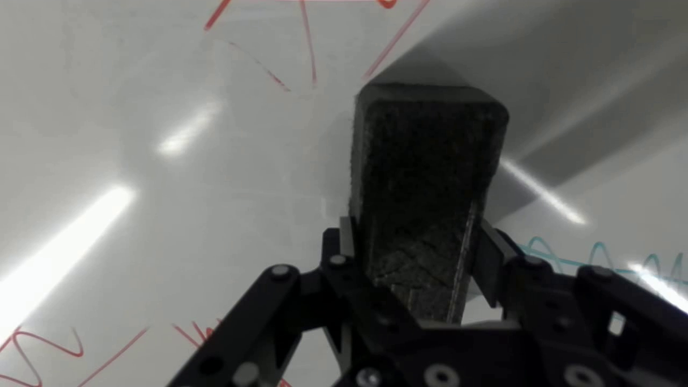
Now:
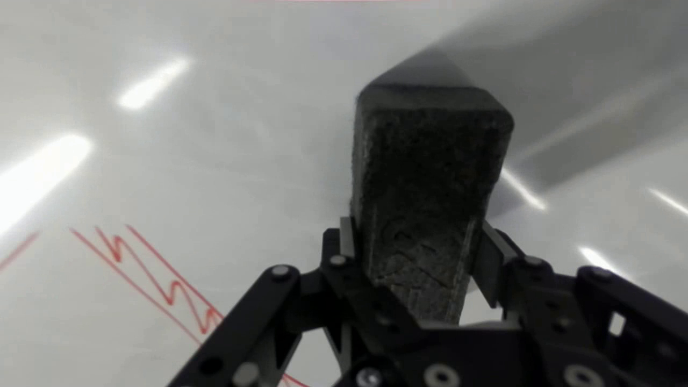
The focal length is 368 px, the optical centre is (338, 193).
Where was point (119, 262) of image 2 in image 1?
hidden
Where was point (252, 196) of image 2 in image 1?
hidden
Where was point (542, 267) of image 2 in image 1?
on the gripper
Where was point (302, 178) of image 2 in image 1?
hidden
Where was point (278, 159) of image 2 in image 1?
hidden
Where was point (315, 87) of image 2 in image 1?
hidden
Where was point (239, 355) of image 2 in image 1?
on the gripper
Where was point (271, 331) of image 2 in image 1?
on the gripper
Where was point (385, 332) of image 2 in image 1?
on the gripper
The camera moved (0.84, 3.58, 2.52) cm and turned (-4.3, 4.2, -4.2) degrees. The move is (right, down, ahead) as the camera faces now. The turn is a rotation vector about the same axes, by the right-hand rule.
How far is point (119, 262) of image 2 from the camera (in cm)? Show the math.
In image 1: hidden, so can't triangulate
Depth by eye ≈ 17.6 cm
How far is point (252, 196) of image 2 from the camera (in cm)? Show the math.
In image 1: hidden, so can't triangulate
Depth by eye ≈ 16.2 cm
